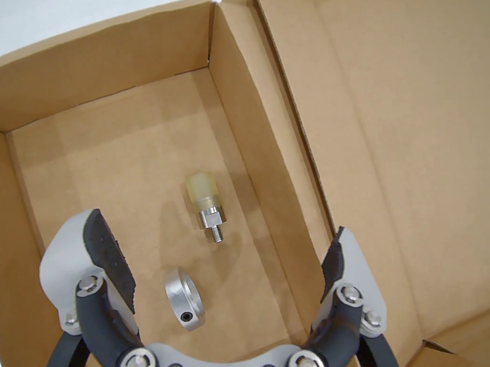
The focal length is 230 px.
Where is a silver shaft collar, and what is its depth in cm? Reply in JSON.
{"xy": [184, 304], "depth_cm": 15.8}
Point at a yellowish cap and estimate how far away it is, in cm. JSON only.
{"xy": [205, 203], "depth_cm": 18.9}
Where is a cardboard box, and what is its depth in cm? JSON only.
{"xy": [83, 119], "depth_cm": 20.2}
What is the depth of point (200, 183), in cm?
19.1
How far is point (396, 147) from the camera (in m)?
0.173
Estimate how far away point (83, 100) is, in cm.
19.8
